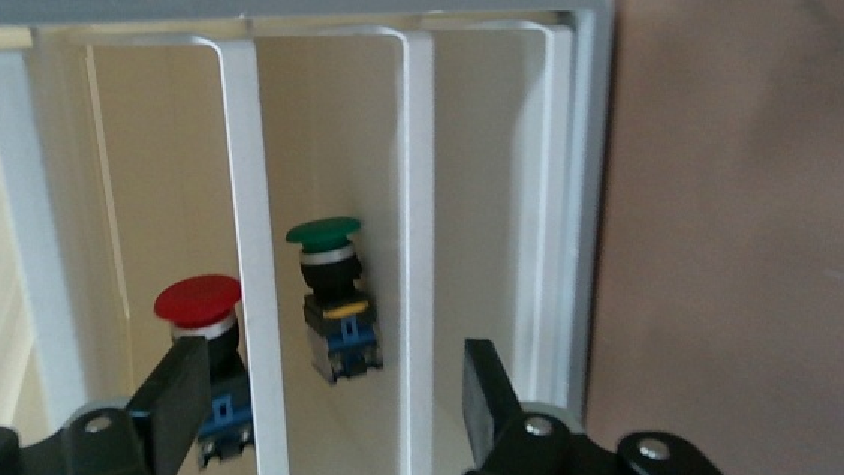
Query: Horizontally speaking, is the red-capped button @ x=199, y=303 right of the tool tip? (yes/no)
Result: no
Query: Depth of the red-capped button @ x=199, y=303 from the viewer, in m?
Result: 0.270 m
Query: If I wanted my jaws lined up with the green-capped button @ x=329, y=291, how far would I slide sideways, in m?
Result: 0.010 m to the left
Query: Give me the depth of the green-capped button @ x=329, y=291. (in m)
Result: 0.290 m
